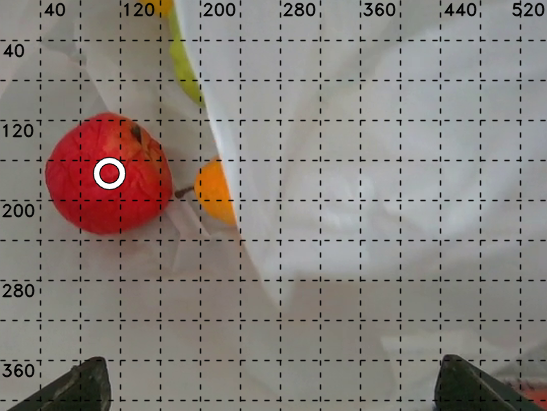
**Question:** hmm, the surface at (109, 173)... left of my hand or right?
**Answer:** Left

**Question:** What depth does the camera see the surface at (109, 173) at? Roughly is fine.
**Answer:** Around 8 inches

